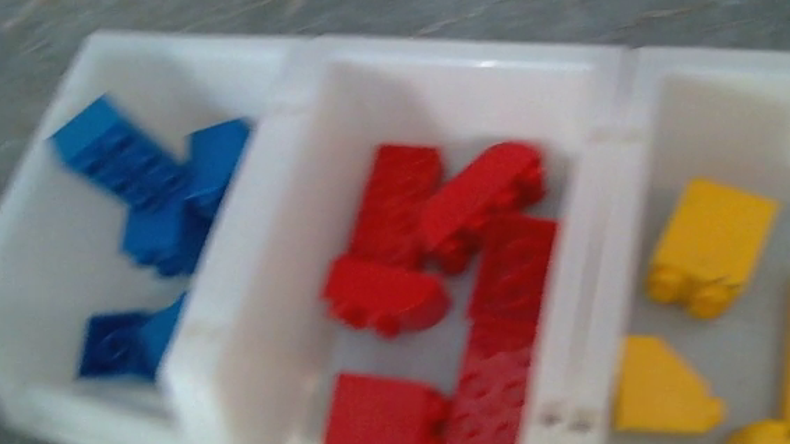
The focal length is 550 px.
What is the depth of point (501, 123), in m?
0.225
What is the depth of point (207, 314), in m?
0.184
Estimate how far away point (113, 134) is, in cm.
22.6
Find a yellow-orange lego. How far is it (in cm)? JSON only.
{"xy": [713, 239], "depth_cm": 19.8}
